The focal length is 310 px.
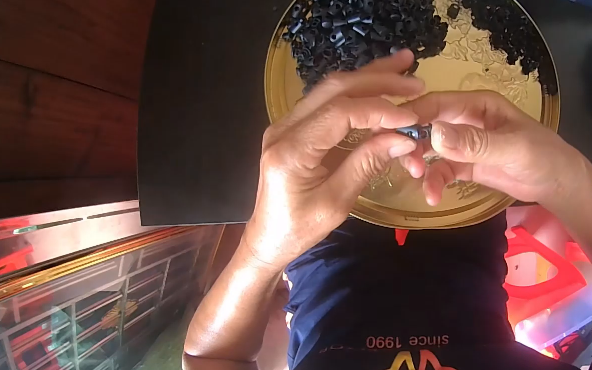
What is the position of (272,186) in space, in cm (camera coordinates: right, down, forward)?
(-1.3, 0.1, 17.4)

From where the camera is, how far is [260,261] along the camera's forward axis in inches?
8.56

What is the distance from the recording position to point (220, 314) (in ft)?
0.876

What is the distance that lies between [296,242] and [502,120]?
0.159 m

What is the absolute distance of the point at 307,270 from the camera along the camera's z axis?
0.469 meters

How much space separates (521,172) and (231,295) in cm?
24.3

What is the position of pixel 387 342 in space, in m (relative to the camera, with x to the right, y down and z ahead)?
(0.083, 0.154, 0.261)

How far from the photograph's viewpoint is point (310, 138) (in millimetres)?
158

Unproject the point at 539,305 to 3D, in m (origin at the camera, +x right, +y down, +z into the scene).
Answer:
(0.514, 0.261, 0.469)

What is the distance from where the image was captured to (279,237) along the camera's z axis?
196 mm

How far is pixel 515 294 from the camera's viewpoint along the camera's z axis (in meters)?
0.492

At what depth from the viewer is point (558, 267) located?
523 mm

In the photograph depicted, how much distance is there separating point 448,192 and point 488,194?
0.141ft

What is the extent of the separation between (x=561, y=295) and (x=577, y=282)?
0.054 meters

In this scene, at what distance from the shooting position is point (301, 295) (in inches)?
17.92

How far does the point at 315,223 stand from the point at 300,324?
0.279m

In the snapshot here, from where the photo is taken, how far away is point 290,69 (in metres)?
0.287
